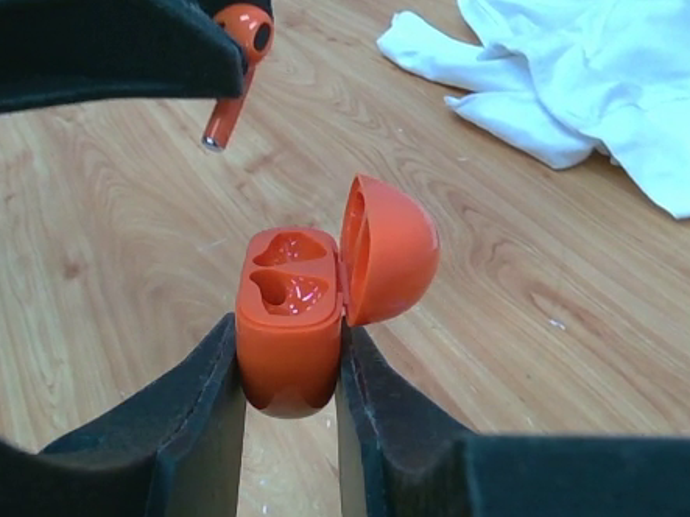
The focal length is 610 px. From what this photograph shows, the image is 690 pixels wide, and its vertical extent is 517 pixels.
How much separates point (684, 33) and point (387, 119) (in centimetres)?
23.1

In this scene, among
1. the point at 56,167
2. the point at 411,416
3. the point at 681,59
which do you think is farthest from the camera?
the point at 56,167

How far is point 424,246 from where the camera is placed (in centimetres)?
11.2

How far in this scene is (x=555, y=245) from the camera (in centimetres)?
39.6

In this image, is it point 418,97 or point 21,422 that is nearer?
point 21,422

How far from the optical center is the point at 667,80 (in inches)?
17.41

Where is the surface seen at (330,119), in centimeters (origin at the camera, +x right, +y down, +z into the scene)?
(-1.3, -12.2, 52.9)

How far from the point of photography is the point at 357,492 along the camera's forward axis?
0.081m

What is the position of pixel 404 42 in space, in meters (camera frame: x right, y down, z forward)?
(0.056, -0.206, 0.577)

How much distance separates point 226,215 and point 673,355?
30.5cm

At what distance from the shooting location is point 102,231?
0.461 m

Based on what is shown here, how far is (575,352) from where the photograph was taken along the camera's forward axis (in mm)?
338

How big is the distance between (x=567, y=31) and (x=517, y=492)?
1.748 feet

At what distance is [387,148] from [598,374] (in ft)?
0.797

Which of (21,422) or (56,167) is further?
(56,167)

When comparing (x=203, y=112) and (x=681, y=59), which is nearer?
(x=681, y=59)

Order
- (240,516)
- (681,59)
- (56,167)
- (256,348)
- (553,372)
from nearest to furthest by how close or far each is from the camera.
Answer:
(256,348), (240,516), (553,372), (681,59), (56,167)

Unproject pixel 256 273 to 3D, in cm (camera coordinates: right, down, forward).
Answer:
(-1.8, 0.3, 12.4)

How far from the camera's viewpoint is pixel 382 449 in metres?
0.072

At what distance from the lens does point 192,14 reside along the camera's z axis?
118 millimetres

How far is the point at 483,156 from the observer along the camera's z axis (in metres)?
0.468

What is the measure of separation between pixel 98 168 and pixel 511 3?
399 millimetres

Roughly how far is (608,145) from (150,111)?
0.408m
